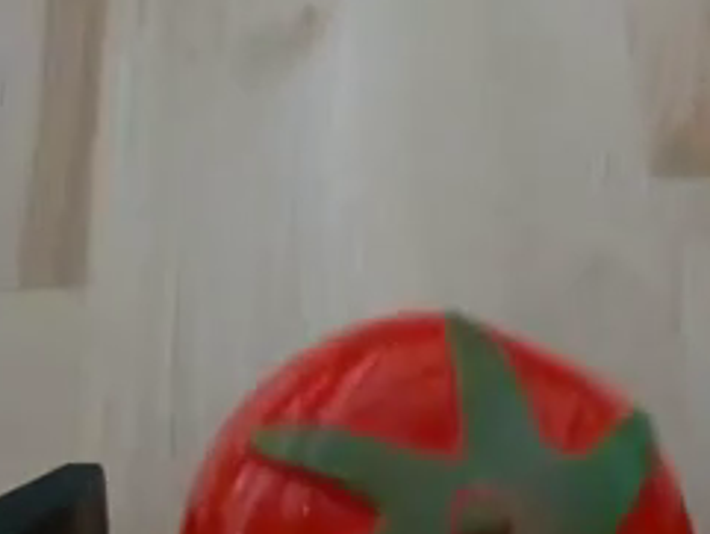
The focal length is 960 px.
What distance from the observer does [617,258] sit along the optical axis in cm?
16.1

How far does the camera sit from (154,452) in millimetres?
149

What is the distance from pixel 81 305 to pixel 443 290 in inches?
2.40

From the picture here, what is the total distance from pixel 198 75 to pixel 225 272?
4.2 centimetres

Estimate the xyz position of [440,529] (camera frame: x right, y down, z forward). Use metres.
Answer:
(0.008, 0.026, 0.093)

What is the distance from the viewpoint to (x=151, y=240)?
16.6 centimetres

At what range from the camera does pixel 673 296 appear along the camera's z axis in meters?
0.16

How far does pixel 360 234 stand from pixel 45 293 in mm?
55

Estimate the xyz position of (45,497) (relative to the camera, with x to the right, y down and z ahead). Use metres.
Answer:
(-0.030, 0.023, 0.093)

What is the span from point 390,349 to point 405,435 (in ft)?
0.04

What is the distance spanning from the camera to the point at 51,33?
188 millimetres

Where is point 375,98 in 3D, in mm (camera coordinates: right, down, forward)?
(4, -30, 178)

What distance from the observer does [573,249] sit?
16.2 cm

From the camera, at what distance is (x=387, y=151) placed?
0.565 ft

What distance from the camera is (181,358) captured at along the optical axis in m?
0.16

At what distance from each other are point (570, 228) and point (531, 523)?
80 millimetres

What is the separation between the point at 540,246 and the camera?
163 millimetres
